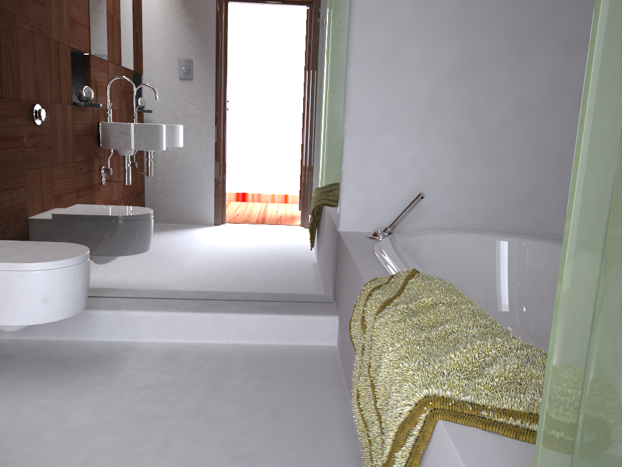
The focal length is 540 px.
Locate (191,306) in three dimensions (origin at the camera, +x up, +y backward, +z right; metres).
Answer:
(-0.31, -2.27, -0.50)

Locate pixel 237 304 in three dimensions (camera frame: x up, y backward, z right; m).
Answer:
(-0.31, -2.32, -0.32)

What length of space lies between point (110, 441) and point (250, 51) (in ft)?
4.92

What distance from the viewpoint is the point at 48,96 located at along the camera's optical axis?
2.16 m

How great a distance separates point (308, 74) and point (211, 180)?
1.94 ft

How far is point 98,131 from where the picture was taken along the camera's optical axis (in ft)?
7.19

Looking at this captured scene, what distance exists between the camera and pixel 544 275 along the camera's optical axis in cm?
211

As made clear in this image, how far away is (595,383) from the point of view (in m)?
0.53

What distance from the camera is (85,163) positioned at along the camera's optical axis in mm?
2215

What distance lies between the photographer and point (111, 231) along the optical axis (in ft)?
7.46

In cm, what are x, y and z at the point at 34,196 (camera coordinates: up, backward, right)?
(15, -223, -114)

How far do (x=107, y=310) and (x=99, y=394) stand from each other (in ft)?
1.61

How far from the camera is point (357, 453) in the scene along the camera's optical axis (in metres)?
1.50

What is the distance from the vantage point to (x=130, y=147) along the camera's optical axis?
221 centimetres

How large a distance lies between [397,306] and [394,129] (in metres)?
1.18

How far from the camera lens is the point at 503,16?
221 cm

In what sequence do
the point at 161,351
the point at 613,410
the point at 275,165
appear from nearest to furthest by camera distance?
the point at 613,410 < the point at 161,351 < the point at 275,165

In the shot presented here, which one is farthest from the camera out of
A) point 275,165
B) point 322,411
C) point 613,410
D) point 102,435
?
point 275,165

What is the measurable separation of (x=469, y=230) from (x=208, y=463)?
149 cm

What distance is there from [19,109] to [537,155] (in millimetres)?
2163

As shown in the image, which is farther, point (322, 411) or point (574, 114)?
point (574, 114)

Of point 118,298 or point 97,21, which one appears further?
point 118,298

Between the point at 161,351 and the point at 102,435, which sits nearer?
the point at 102,435
